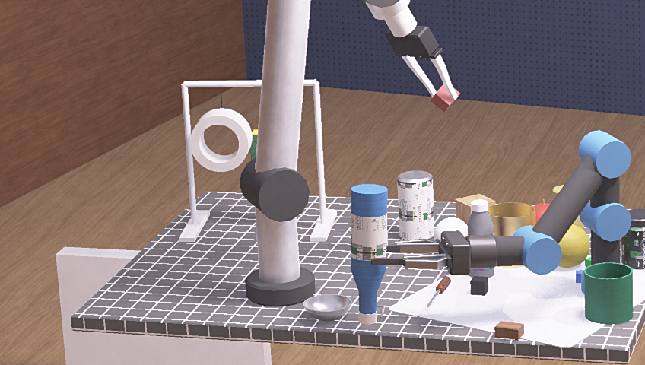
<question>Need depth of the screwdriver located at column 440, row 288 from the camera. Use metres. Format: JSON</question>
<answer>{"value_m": 3.96}</answer>
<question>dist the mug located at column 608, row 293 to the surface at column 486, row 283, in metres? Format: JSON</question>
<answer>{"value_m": 0.26}</answer>
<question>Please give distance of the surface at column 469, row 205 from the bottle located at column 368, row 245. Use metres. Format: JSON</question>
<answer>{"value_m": 0.56}</answer>
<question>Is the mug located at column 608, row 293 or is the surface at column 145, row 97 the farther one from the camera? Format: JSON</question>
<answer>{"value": "surface at column 145, row 97"}</answer>
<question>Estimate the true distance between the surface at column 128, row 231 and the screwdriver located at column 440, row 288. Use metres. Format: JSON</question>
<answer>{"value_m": 2.79}</answer>
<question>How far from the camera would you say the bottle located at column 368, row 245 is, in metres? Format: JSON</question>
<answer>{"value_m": 3.74}</answer>
